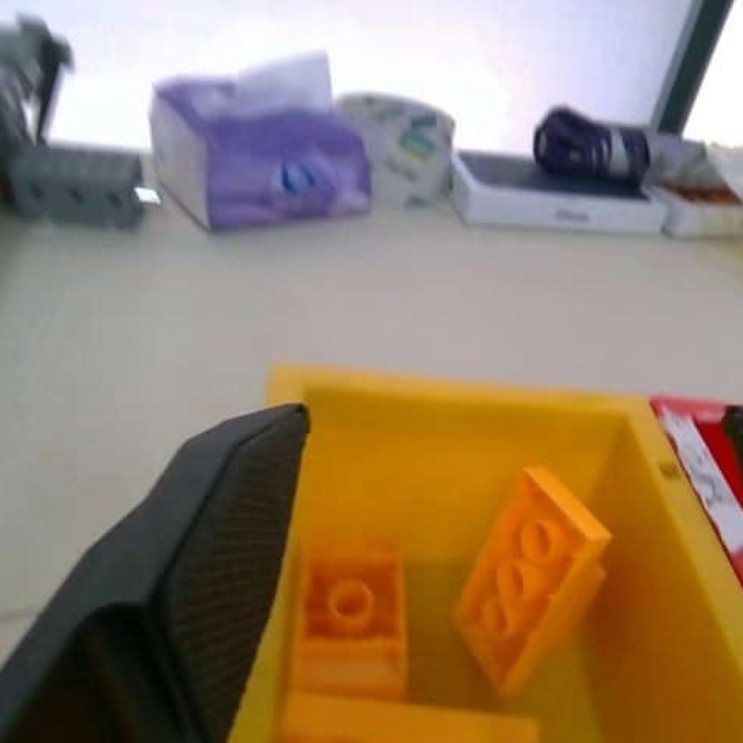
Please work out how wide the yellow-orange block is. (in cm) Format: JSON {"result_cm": 3.4}
